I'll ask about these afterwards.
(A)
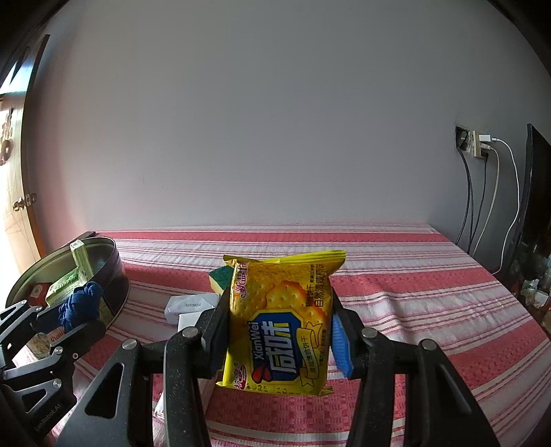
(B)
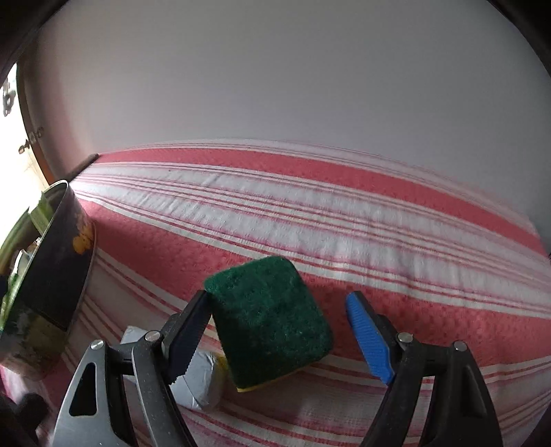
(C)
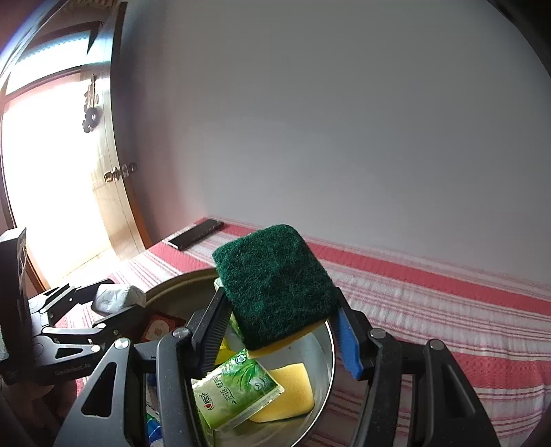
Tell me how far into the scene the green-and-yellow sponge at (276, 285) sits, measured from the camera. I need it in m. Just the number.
0.113
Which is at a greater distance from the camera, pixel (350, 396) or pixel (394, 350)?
pixel (350, 396)
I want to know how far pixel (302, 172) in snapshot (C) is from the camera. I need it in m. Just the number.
0.416
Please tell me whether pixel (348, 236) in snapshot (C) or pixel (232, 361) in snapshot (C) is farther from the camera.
pixel (348, 236) in snapshot (C)
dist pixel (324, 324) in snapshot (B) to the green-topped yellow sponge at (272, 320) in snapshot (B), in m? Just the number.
0.026
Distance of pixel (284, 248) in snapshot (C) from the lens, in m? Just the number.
0.128
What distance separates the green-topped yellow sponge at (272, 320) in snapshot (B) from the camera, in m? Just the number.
0.098
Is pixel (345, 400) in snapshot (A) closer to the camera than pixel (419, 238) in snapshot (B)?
yep
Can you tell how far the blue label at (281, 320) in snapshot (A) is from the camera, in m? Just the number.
0.090
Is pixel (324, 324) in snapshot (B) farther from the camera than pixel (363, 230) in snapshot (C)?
nope
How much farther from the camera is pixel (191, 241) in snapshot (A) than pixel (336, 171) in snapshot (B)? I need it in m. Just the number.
0.199
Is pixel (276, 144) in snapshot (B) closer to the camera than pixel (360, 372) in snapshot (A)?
nope
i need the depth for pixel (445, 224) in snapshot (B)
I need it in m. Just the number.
0.167
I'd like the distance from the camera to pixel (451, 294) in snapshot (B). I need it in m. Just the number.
0.118
